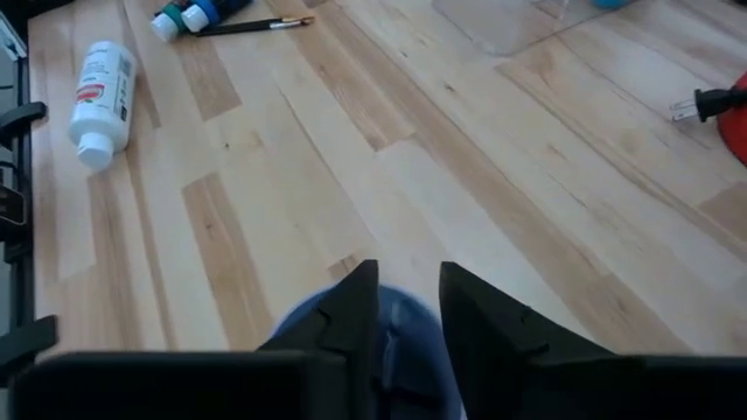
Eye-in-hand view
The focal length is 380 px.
Question: Do you need to move left to be aligned with the white bottle located at (x=102, y=112)?
Answer: Yes.

Question: Along the tool's pointing axis, how far past the tip is the white bottle located at (x=102, y=112)? Round it.
Answer: 29 cm.

